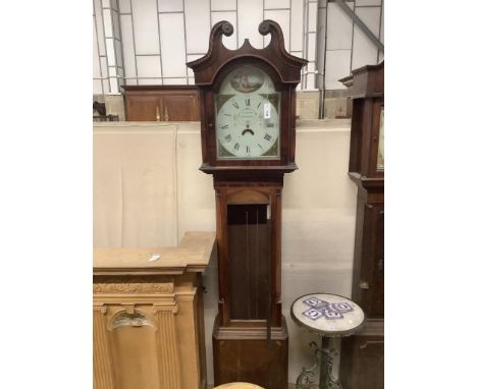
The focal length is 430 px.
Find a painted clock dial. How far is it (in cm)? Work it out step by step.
Pixel: (248, 116)
Opposite edges: (248, 65), (248, 158)
Size in the image = 158 - 65 = 93 px
Real size ≈ 47.0 cm
Distance from the camera = focal length · real size / size in the image = 430 · 47.0 / 93 = 217.3 cm
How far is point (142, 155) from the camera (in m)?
2.546
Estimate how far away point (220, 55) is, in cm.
205.8
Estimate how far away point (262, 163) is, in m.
2.174
